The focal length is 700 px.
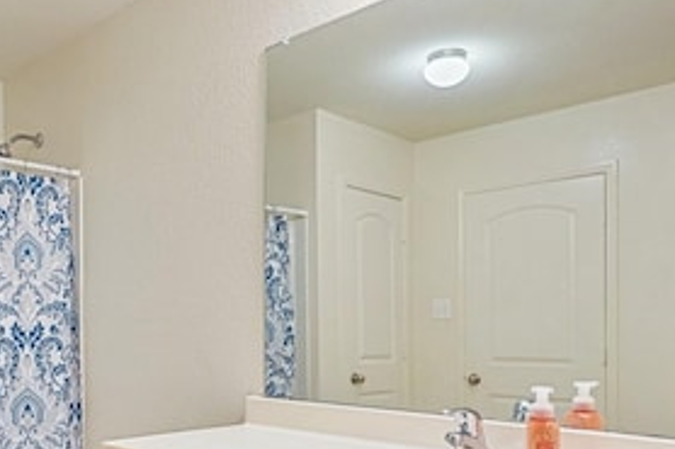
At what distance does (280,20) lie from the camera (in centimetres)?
208

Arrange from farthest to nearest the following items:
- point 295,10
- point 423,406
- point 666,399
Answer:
point 295,10 → point 423,406 → point 666,399

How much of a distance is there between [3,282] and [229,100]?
3.36 ft

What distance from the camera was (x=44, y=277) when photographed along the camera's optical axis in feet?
7.97

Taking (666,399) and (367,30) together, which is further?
(367,30)

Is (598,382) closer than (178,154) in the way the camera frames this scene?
Yes

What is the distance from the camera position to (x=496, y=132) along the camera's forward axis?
5.70 ft

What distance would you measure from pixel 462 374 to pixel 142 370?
1197 mm

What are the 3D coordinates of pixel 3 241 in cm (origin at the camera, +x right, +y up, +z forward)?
(-119, -6, 233)

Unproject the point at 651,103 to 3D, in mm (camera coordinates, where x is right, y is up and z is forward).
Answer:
(594, 220, 1554)

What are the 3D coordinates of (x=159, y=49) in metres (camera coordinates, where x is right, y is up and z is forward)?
(-0.63, 0.59, 2.43)

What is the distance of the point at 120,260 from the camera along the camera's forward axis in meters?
2.49

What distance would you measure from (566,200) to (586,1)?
406 millimetres

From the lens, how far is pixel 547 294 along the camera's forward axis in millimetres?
1616

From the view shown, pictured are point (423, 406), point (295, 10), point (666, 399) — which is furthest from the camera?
point (295, 10)

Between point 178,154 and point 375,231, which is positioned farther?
point 178,154

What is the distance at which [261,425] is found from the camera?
1.95 metres

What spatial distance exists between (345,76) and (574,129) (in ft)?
1.97

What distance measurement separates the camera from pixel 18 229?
238 cm

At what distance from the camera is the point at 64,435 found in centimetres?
240

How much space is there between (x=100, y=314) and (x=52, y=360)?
10.1 inches

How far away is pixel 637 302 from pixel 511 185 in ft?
1.22

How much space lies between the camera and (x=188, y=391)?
219 centimetres
